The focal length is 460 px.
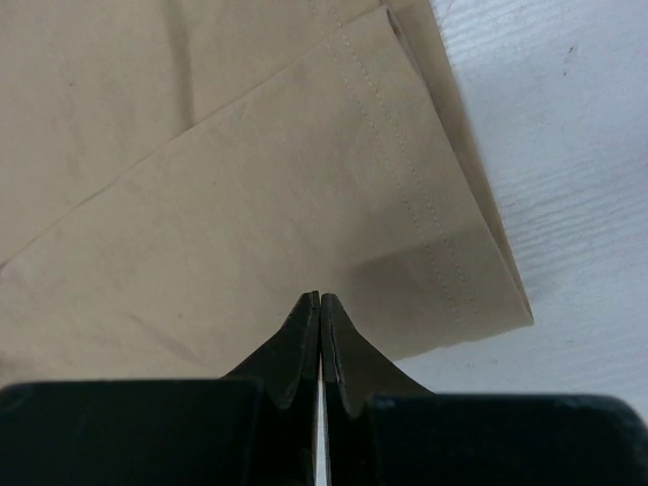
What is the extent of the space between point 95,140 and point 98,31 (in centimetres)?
4.2

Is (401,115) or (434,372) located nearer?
(401,115)

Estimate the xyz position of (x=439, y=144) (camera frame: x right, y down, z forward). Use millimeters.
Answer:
(40, -34, 158)

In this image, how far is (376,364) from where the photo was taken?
0.09m

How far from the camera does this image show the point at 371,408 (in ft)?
0.11

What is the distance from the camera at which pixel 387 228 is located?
171mm

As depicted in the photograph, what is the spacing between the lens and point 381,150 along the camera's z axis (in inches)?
6.44

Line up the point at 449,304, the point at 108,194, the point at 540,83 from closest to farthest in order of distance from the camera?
the point at 540,83 → the point at 449,304 → the point at 108,194

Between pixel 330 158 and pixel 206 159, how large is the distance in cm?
5.0

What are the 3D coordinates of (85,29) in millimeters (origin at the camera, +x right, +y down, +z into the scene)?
(-93, -83, 177)

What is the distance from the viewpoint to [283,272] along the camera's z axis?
187 mm

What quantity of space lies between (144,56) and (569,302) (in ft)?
0.60

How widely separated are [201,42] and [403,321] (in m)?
0.13

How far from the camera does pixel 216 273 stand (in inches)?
7.69

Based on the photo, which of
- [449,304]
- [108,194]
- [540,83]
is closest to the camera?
[540,83]

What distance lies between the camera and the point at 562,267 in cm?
16.1

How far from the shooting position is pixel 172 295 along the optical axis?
0.671ft

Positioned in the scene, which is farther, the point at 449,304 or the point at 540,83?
the point at 449,304

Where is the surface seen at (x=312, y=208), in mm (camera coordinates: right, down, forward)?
(-4, -13, 176)

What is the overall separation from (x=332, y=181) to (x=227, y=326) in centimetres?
8.1

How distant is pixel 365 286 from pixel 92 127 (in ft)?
0.43

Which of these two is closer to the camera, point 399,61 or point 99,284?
point 399,61

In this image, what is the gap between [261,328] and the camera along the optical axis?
0.20 m
